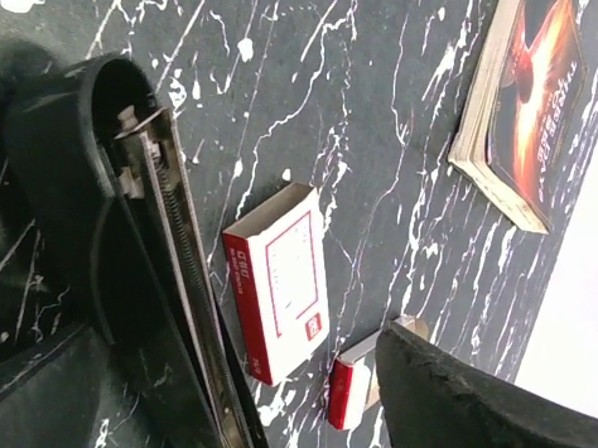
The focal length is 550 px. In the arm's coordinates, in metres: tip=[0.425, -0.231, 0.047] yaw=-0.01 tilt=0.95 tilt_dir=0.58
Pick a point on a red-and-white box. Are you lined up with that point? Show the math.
Red-and-white box: at (274, 240)
Going straight down, the gripper lands at: (161, 296)
Error right in the picture ≈ 0.039 m
Error up in the picture ≈ 0.010 m
Picture right, in the arm's axes = (cos(yaw), sin(yaw)) = (cos(-0.01), sin(-0.01)) = (1.000, -0.010)
Picture up, in the arm's axes = (-sin(yaw), cos(yaw)) = (0.010, 1.000)
Move = error right * picture right + error up * picture up = 0.039 * (1.000, -0.010) + 0.010 * (0.010, 1.000) = (0.039, 0.010) m
Goal = tip + move = (0.425, -0.231) + (0.039, 0.010) = (0.464, -0.221) m
Distance to move = sqrt(0.039^2 + 0.010^2) = 0.040 m
Lined up (within 0.02 m)? 0.040 >= 0.02, so no
